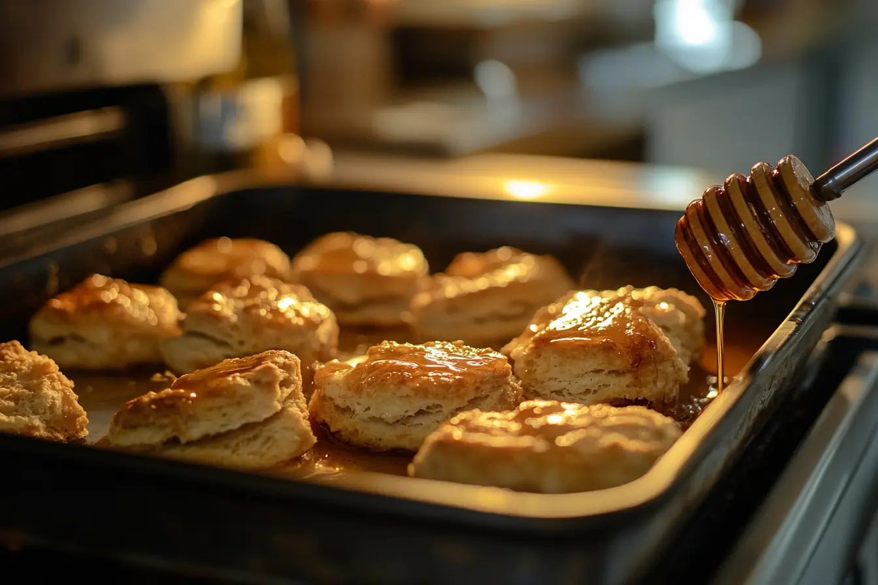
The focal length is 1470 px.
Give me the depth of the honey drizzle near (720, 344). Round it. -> 48 centimeters
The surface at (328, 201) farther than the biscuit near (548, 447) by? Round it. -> 30 centimeters
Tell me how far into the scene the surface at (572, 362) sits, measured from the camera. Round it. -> 49 centimeters
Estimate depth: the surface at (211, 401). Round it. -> 44 centimeters
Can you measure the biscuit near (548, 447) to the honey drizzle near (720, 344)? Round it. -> 12 centimeters
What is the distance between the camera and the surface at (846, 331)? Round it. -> 55 centimeters
